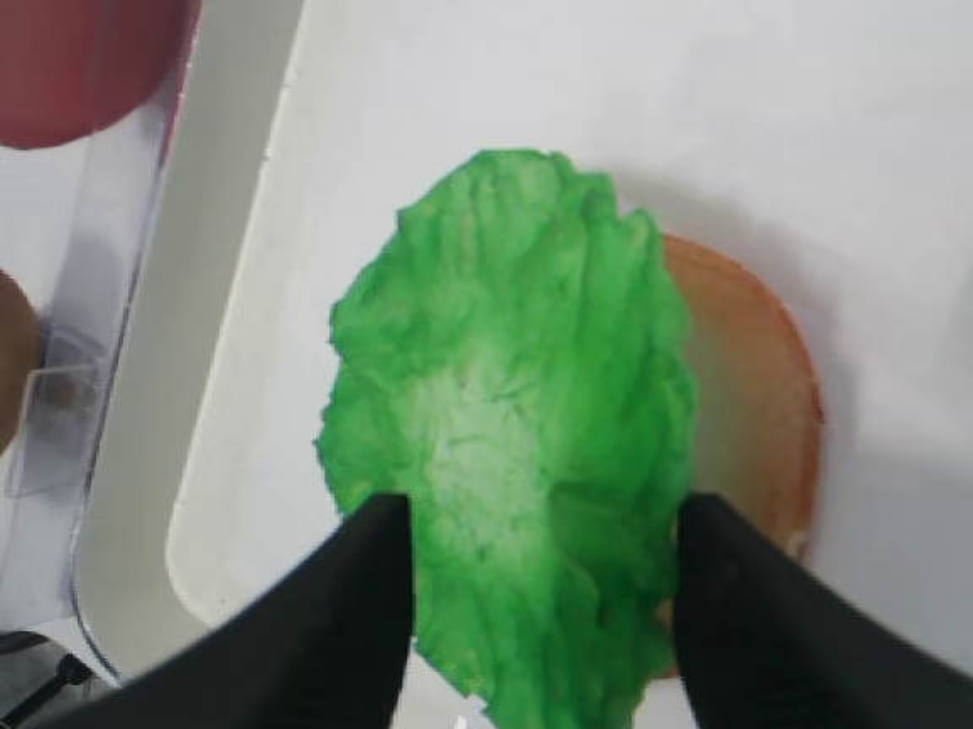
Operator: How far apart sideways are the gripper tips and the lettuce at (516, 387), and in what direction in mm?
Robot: left by 4 mm
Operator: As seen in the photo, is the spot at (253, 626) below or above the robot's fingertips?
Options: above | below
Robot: below
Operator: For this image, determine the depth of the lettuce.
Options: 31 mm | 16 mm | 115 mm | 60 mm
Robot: 115 mm
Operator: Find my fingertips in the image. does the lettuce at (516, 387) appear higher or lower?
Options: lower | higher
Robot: higher
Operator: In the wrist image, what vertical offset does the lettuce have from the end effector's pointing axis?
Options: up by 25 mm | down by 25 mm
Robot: up by 25 mm
